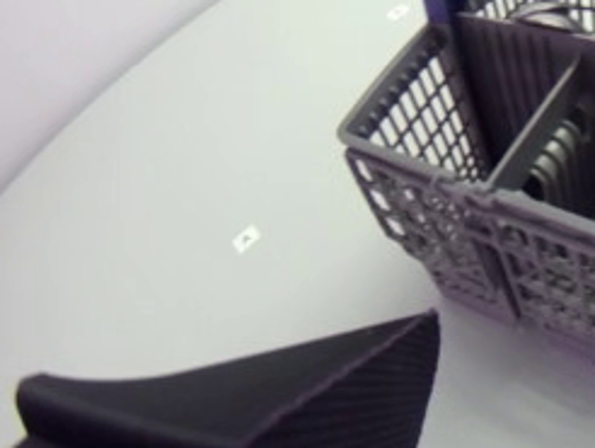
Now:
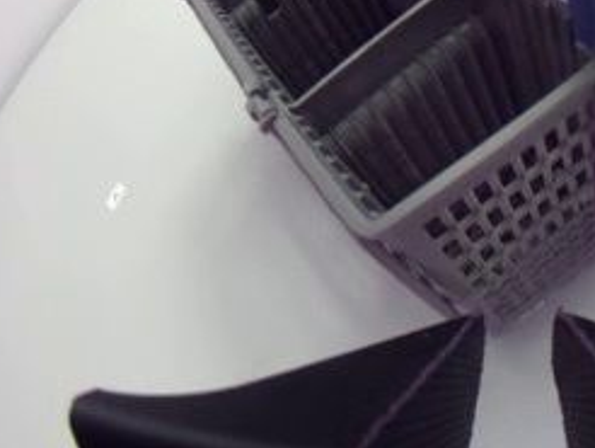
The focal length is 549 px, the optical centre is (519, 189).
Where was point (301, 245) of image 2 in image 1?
[465, 384]
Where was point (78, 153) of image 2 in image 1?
[207, 168]
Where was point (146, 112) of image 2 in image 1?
[298, 157]
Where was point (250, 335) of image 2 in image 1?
out of view
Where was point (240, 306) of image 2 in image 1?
hidden
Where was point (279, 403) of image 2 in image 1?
on the gripper
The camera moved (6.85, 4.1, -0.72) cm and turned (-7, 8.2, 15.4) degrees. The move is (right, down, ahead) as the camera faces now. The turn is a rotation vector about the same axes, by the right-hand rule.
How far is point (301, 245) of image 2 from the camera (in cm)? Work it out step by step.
Same point in image 1: (465, 384)
Lens distortion: too large to triangulate
Depth ≈ 25.4 cm
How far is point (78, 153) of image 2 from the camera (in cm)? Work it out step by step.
Same point in image 1: (207, 168)
Lens distortion: too large to triangulate
Depth ≈ 33.5 cm
